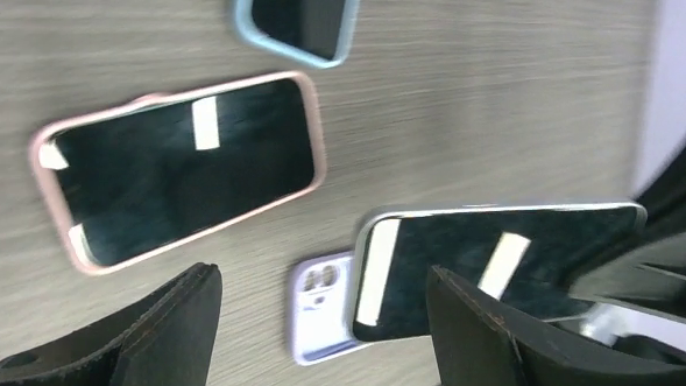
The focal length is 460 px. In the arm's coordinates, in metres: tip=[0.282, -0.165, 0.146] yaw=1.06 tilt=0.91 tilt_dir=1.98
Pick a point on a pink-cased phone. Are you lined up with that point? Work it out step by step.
Pink-cased phone: pixel (46, 179)
Spot straight below the gripper: (183, 215)
Offset right in the picture: about -0.062 m
Offset up in the picture: about 0.024 m
Picture right, in the arm's axes = (cos(yaw), sin(yaw)) = (cos(1.06), sin(1.06)) = (0.489, 0.872)
Picture up, in the arm's axes = (-sin(yaw), cos(yaw)) = (-0.872, 0.489)
Move = offset right * picture right + offset up * picture up = -0.062 * (0.489, 0.872) + 0.024 * (-0.872, 0.489) = (-0.051, -0.042) m
New position = tip + move = (0.282, -0.165) + (-0.051, -0.042) = (0.231, -0.207) m
Distance to move = sqrt((-0.051)^2 + (-0.042)^2) = 0.066 m
Lined up (within 0.02 m)? 0.066 >= 0.02, so no
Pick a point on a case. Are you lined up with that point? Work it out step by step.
Case: pixel (247, 28)
Spot straight below the gripper: (183, 215)
Offset right in the picture: about 0.039 m
Offset up in the picture: about 0.099 m
Picture right, in the arm's axes = (cos(yaw), sin(yaw)) = (cos(1.06), sin(1.06)) = (0.489, 0.872)
Picture up, in the arm's axes = (-sin(yaw), cos(yaw)) = (-0.872, 0.489)
Move = offset right * picture right + offset up * picture up = 0.039 * (0.489, 0.872) + 0.099 * (-0.872, 0.489) = (-0.067, 0.082) m
New position = tip + move = (0.282, -0.165) + (-0.067, 0.082) = (0.215, -0.083) m
Distance to move = sqrt((-0.067)^2 + 0.082^2) = 0.106 m
Lined up (within 0.02 m)? 0.106 >= 0.02, so no
